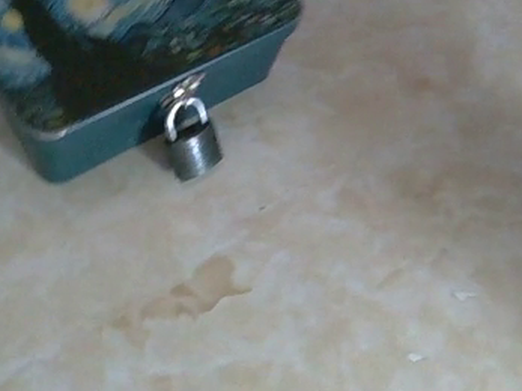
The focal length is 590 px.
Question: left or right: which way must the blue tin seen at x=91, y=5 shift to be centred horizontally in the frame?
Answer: right

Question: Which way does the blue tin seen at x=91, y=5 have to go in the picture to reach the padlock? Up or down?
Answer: down

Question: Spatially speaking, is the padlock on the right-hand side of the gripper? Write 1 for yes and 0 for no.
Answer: 0

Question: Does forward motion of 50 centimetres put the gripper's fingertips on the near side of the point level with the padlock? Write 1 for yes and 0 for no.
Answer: 0

